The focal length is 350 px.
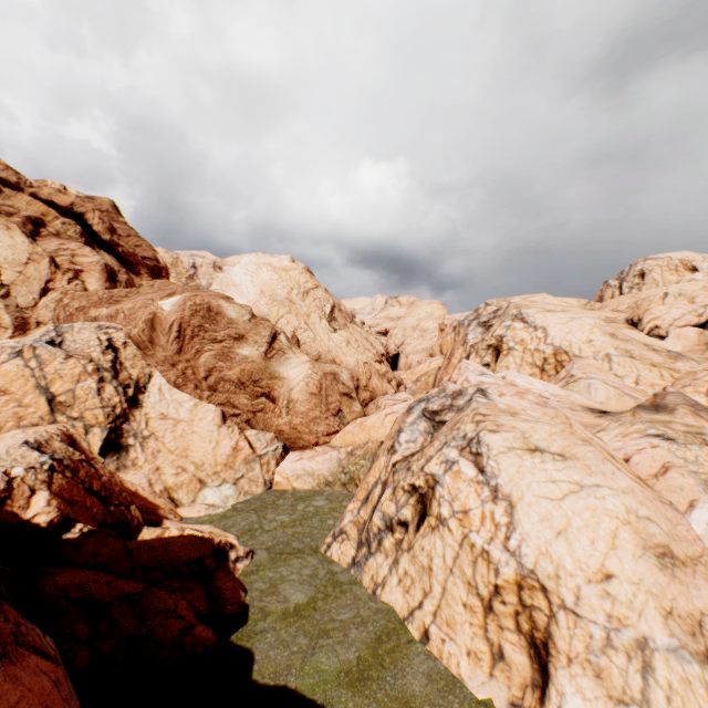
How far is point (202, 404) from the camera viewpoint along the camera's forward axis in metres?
25.4

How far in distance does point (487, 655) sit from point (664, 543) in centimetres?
527

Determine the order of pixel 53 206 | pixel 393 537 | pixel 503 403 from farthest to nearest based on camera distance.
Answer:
pixel 53 206
pixel 503 403
pixel 393 537

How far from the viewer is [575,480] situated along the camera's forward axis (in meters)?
9.90

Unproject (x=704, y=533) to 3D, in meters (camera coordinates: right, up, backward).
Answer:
(9.63, -4.94, -9.73)

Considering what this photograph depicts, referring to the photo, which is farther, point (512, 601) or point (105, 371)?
point (105, 371)

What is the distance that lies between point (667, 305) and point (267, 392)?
4325cm

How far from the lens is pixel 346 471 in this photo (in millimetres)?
23125

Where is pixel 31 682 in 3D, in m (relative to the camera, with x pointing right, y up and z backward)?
(-5.08, -5.16, -5.57)

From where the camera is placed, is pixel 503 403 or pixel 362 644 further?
pixel 503 403

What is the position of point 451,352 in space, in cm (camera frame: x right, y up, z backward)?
(1226, 21, -4431)

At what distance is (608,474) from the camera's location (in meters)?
9.93

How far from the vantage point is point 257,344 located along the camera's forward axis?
27.4 metres

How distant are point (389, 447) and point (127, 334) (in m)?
20.6

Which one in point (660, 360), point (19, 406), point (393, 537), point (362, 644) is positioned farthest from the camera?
point (660, 360)

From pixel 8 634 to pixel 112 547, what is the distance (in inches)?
243

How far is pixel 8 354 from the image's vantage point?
68.7ft

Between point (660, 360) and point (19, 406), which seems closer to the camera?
point (19, 406)

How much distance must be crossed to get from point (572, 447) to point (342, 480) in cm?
1540

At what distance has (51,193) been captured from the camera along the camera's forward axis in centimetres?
3534

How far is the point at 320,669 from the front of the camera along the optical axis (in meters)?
9.04

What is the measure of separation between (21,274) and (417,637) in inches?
1460

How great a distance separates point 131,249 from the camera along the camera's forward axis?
4125 centimetres
